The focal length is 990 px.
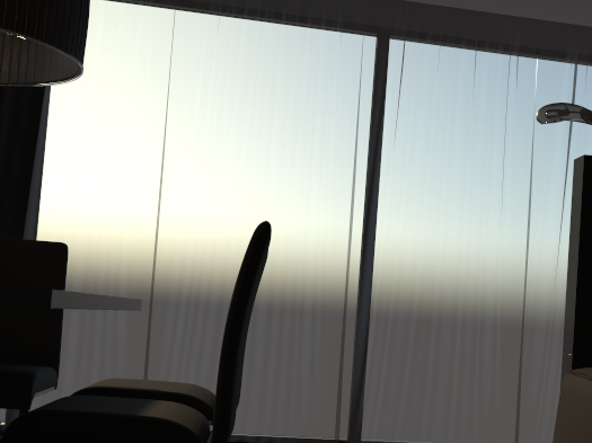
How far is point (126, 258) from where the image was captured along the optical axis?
18.4 feet

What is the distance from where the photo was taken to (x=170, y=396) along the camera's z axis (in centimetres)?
299

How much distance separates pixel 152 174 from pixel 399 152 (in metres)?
1.44

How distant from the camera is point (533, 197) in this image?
595cm

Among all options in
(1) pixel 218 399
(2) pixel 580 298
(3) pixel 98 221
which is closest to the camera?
(1) pixel 218 399

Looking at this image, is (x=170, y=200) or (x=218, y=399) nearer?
(x=218, y=399)

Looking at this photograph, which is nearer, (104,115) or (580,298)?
(580,298)

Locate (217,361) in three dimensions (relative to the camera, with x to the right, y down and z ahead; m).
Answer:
(-0.44, 0.79, 5.60)

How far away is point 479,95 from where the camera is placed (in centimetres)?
600

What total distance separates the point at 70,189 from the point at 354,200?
62.6 inches

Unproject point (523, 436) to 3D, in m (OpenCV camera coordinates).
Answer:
(1.36, 1.29, 5.82)

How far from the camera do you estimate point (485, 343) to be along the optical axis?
5847mm

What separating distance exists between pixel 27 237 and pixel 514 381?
291cm

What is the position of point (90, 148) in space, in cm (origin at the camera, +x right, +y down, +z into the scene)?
(-113, -40, 564)

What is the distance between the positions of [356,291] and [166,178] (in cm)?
126

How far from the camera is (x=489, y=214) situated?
19.4 feet

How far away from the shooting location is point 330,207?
227 inches

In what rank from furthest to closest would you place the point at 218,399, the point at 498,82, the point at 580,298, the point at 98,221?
the point at 498,82 > the point at 98,221 > the point at 580,298 > the point at 218,399

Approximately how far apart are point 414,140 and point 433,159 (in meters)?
0.16

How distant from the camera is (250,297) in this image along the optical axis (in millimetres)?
2384

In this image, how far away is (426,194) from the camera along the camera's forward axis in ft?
19.2

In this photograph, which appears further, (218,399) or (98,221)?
(98,221)

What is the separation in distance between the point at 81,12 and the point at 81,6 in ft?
0.06
